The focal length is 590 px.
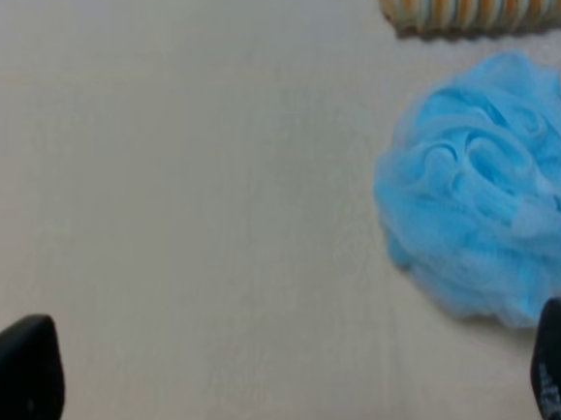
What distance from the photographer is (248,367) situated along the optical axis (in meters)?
0.347

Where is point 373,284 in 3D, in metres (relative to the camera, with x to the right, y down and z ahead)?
(0.057, 0.046, 0.365)

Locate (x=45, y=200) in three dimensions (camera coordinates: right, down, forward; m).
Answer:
(-0.149, -0.006, 0.372)

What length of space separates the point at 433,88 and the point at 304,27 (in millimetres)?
100

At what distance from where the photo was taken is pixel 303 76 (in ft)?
1.339

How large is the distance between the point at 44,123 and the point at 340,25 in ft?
0.706

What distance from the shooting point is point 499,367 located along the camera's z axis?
352 millimetres

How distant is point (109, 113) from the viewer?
392mm

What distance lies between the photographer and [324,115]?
0.400 meters

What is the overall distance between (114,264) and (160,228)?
0.115 feet

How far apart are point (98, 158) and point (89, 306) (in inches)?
3.78

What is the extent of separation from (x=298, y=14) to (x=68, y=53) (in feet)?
0.537

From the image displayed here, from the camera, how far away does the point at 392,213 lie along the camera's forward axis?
33.0 cm

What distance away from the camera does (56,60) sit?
40.2 cm

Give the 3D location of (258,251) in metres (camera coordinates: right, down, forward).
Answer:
(-0.014, 0.026, 0.368)

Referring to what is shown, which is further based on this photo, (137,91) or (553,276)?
(137,91)

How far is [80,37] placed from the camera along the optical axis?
16.07 inches

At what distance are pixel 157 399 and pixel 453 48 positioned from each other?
30.5 cm

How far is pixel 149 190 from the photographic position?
378mm

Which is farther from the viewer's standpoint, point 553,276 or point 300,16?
point 300,16
